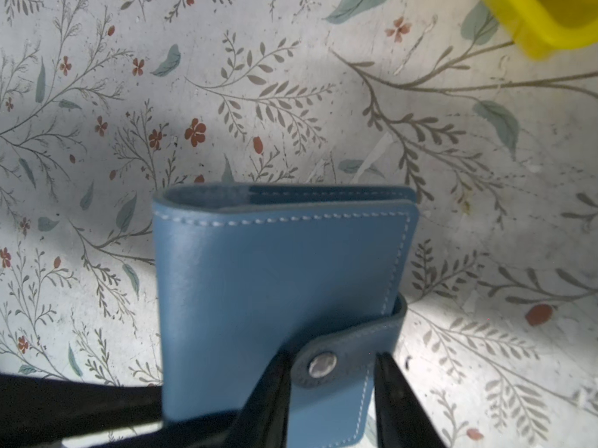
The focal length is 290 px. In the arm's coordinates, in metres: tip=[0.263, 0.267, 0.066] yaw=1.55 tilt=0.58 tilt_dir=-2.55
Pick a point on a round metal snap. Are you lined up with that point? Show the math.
Round metal snap: at (324, 363)
Going straight down, the gripper lands at: (337, 370)
Offset right in the picture ≈ -0.002 m
Offset up in the picture ≈ 0.005 m
Picture right, in the arm's axes = (cos(yaw), sin(yaw)) = (cos(1.55), sin(1.55)) = (0.021, 1.000)
Picture up, in the arm's axes = (-sin(yaw), cos(yaw)) = (-1.000, 0.021)
Move = offset right × picture right + offset up × picture up = -0.002 × (0.021, 1.000) + 0.005 × (-1.000, 0.021) = (-0.005, -0.002) m
Goal = tip + move = (0.263, 0.267) + (-0.005, -0.002) = (0.258, 0.265) m
Length of the move = √((-0.005)² + (-0.002)²) = 0.005 m
Lined up (within 0.02 m)? 0.005 < 0.02, so yes
